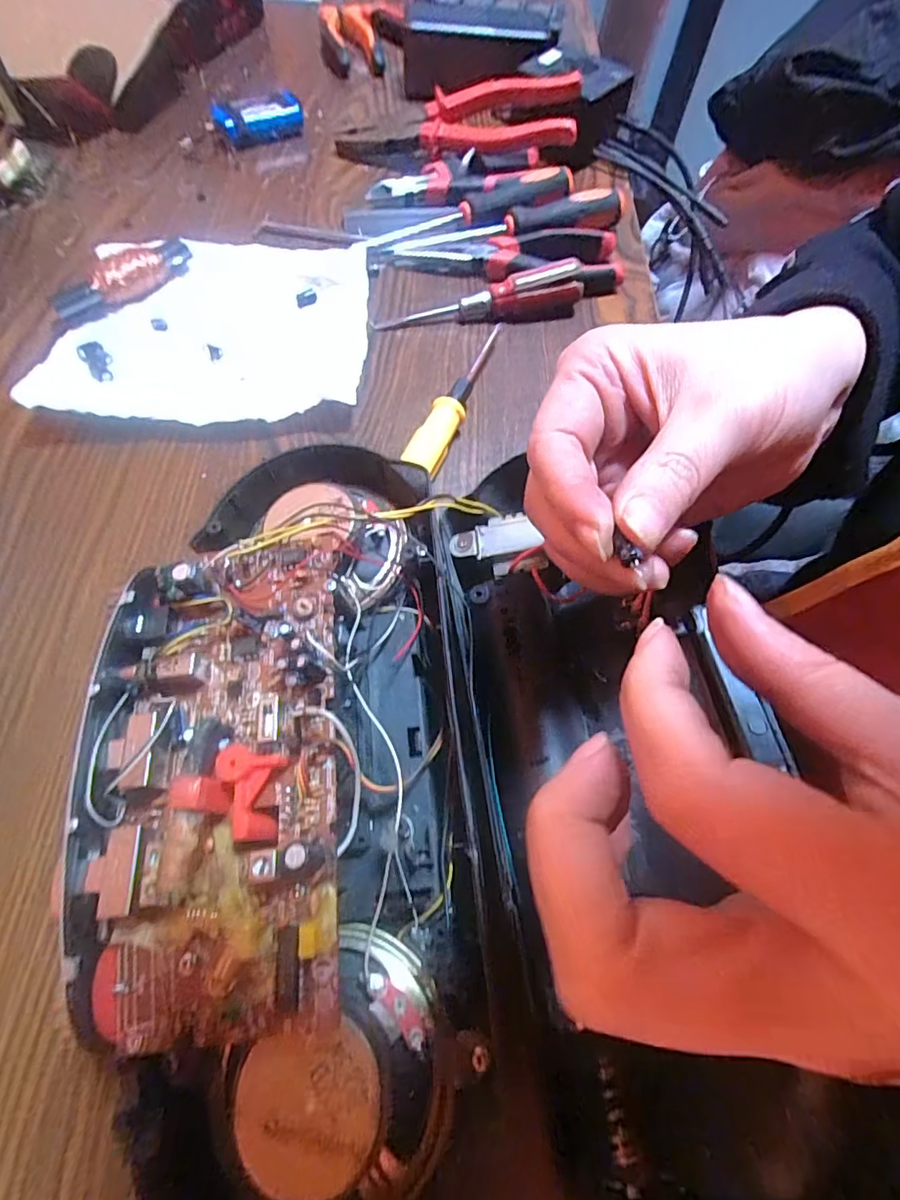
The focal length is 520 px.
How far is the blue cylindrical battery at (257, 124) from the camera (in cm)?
43.9
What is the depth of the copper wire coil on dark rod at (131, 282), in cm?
33.6
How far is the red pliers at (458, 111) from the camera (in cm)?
42.2
